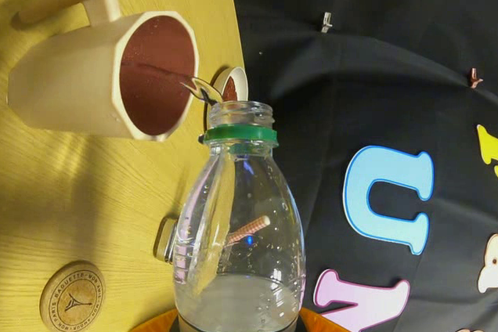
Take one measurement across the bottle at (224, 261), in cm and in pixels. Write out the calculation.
Actual size ≈ 5.5 cm
Edges: (173, 261), (304, 261)
Size in pixels = 304 - 173 = 131 px
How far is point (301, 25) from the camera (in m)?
0.74
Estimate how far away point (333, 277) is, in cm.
62.6
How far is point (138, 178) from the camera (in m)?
0.35
